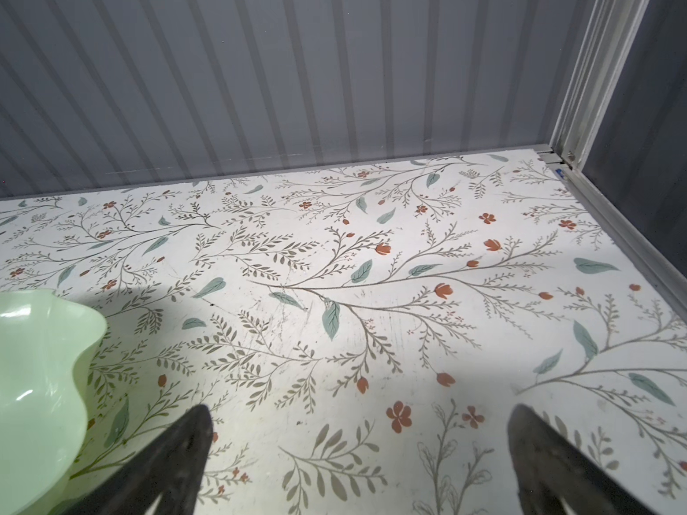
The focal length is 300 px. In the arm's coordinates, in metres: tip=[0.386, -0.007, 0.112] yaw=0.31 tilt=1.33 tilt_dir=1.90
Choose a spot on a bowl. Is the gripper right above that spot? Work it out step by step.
Bowl: at (28, 337)
Where the gripper would land: (374, 504)
Offset right in the image ≈ -0.251 m
Offset up in the image ≈ 0.092 m
Image right, in the arm's axes = (cos(yaw), sin(yaw)) = (cos(0.31), sin(0.31)) = (0.952, 0.305)
Image up, in the arm's axes = (-sin(yaw), cos(yaw)) = (-0.305, 0.952)
Move = offset right * image right + offset up * image up = -0.251 * (0.952, 0.305) + 0.092 * (-0.305, 0.952) = (-0.267, 0.011) m
Goal = tip + move = (0.386, -0.007) + (-0.267, 0.011) = (0.119, 0.004) m
Length of the move = sqrt((-0.267)^2 + 0.011^2) = 0.267 m
Lined up (within 0.02 m)? 0.267 >= 0.02, so no
